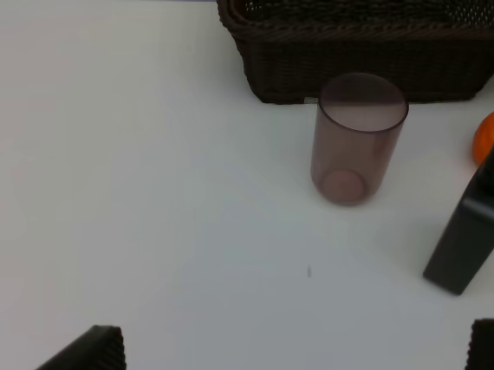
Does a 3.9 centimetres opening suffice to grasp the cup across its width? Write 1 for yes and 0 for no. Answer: 0
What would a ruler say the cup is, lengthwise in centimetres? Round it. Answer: 11 centimetres.
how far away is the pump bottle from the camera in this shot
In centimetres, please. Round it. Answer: 34 centimetres.
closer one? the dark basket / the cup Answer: The cup.
